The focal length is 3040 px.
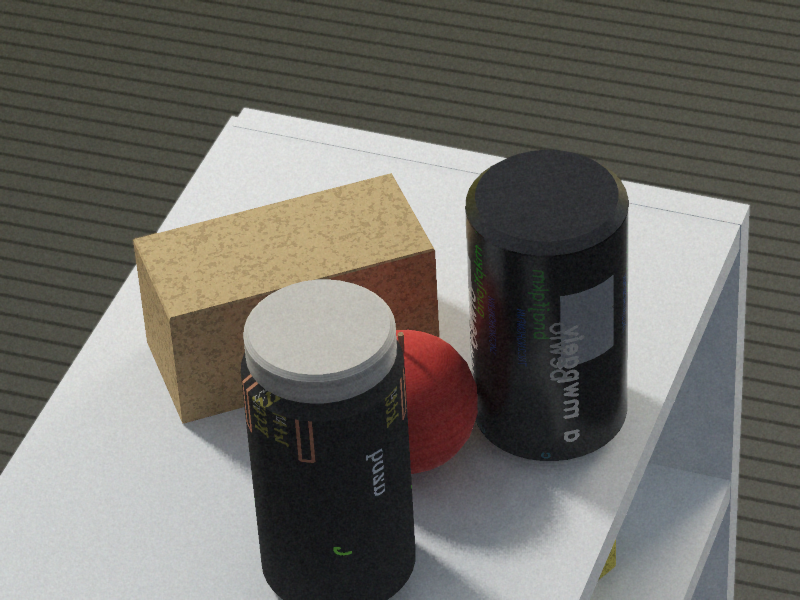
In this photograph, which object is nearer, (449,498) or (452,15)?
(449,498)

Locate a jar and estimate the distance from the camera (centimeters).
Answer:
[329, 443], 115.4 centimeters

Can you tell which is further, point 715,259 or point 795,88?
point 795,88

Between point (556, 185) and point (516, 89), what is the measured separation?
81.78 inches

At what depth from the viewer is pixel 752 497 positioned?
9.253 feet

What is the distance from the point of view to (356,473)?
3.831 ft

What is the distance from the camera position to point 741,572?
108.27 inches

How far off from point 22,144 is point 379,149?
6.111 ft

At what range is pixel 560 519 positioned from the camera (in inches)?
49.59

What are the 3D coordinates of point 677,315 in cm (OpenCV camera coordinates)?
(12.3, 0.7, 135.1)

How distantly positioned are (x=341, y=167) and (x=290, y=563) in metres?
0.288

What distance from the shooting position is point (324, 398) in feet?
3.746

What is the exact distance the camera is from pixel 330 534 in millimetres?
1187

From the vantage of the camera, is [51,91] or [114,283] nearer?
[114,283]

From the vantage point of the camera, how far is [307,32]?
3394 millimetres

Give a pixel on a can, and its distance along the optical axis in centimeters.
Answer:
[548, 303], 122.1 centimeters

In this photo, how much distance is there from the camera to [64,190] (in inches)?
126.12

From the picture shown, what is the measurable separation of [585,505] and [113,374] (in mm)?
222

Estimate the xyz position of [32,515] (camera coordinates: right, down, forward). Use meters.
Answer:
(-0.154, 0.090, 1.275)
